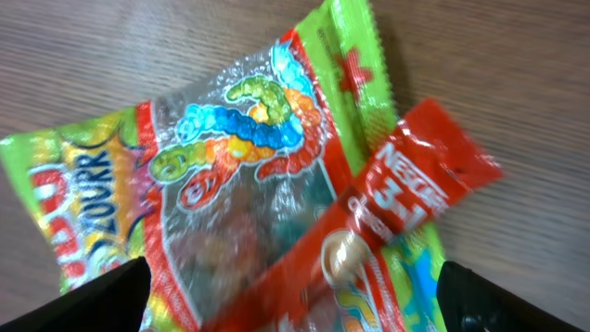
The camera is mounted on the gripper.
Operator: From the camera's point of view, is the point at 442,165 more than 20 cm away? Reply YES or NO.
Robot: NO
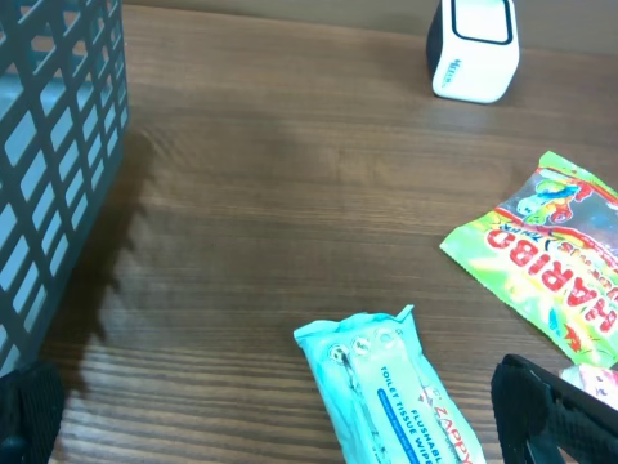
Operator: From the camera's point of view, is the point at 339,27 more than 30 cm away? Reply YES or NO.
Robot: YES
